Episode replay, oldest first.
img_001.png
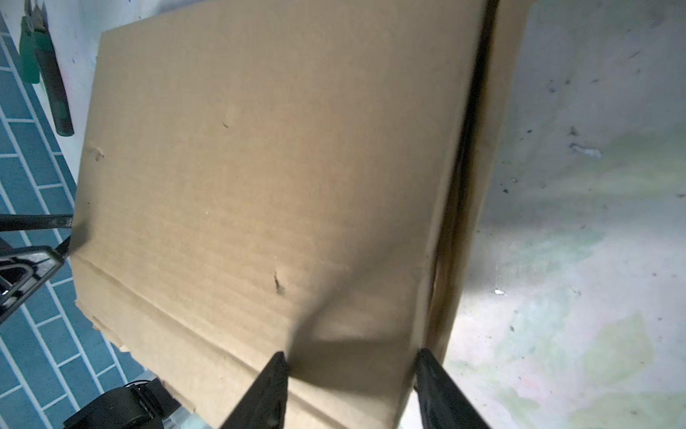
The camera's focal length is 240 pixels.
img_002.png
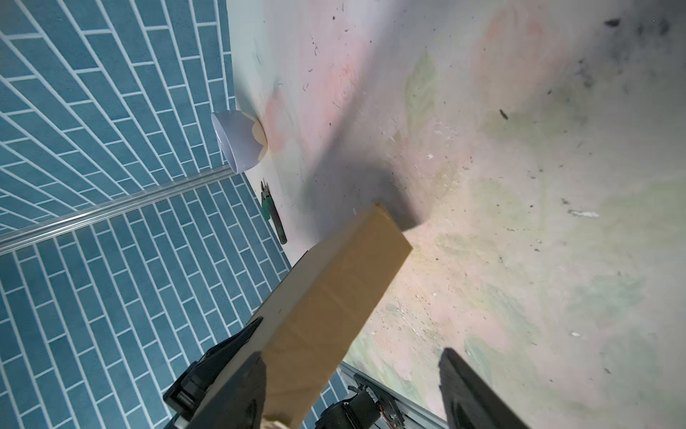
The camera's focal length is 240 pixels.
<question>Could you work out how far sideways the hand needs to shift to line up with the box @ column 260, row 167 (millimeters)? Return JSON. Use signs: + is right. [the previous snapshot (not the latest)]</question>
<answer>{"right_mm": -36}</answer>
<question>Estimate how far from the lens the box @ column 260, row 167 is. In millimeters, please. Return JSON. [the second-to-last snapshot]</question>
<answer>{"estimate_mm": 101}</answer>
